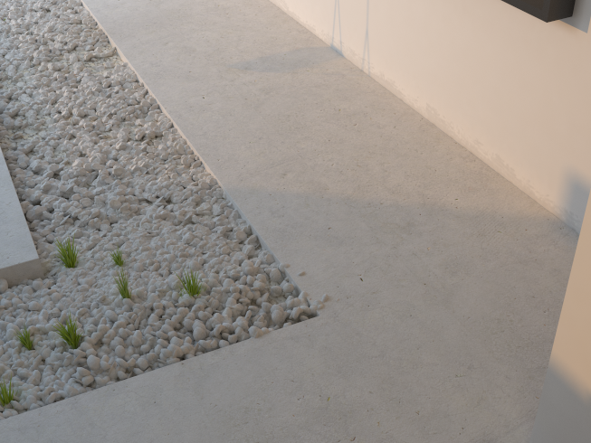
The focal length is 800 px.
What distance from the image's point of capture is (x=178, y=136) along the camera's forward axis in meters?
3.89

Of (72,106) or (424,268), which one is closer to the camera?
(424,268)

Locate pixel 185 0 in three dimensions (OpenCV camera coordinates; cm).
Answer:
(-73, -146, 537)

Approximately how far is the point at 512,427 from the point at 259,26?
10.7ft

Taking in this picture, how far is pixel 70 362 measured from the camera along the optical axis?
2.60 metres

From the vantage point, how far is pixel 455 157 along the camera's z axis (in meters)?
3.59

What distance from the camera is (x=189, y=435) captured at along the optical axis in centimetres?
232

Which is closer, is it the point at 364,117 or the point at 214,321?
the point at 214,321

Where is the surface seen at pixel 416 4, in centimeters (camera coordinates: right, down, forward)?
(54, -97, 372)

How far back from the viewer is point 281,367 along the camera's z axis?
2.54 meters

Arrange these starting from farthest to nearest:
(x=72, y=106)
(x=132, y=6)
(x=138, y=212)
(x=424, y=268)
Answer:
(x=132, y=6)
(x=72, y=106)
(x=138, y=212)
(x=424, y=268)

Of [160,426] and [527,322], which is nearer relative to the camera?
[160,426]

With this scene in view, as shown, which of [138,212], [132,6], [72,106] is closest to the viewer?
[138,212]

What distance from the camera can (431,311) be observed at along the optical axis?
9.02ft

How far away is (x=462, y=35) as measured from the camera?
11.4 ft

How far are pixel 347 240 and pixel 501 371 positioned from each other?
84 centimetres

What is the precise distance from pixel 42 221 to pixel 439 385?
6.03 ft

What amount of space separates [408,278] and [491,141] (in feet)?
2.89

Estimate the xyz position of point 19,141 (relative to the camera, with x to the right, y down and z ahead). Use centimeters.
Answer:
(-138, -40, 396)

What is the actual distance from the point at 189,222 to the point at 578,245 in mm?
1842

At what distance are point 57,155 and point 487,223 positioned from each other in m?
2.03

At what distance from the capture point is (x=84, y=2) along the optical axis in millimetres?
5427

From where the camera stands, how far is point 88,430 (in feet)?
7.67
